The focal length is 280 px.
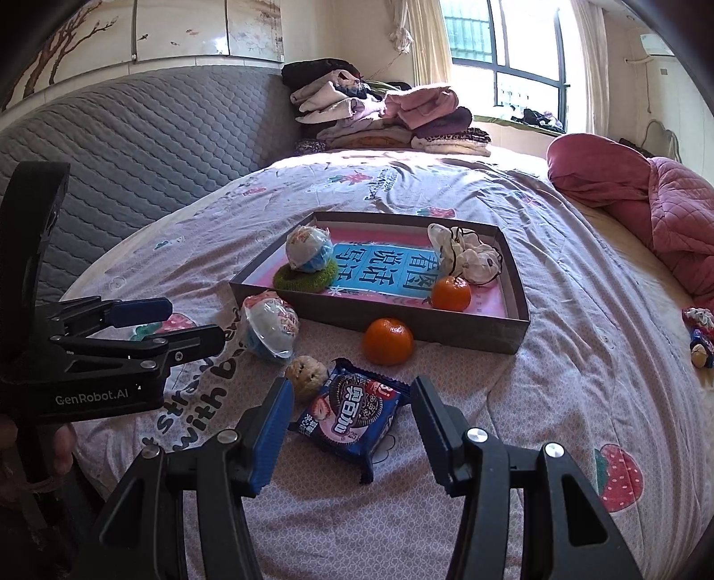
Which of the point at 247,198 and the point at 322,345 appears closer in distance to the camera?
the point at 322,345

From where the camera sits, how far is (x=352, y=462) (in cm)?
14.9

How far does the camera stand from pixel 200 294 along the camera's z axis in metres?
0.33

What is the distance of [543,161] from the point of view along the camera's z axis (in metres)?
1.08

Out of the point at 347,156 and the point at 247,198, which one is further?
the point at 347,156

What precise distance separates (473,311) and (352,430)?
17.0 cm

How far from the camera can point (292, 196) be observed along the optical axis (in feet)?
1.95

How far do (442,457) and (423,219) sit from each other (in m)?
0.38

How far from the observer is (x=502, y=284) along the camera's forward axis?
0.28 m

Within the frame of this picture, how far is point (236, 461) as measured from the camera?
7.0 cm

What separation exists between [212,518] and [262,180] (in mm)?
889

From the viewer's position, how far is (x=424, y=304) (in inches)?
10.66

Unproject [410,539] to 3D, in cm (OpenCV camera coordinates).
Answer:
(3.3, 13.5, 11.9)

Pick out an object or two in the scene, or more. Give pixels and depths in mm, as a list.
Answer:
- blue cookie packet (353,413): 166 mm
- shallow grey box (509,333): 206 mm
- small round pastry (306,370): 189 mm

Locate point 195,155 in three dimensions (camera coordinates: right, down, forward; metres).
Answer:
(-0.562, -0.552, 0.730)

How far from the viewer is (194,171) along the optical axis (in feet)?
2.44

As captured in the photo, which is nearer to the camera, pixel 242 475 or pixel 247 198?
pixel 242 475

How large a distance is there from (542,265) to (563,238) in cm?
14.6
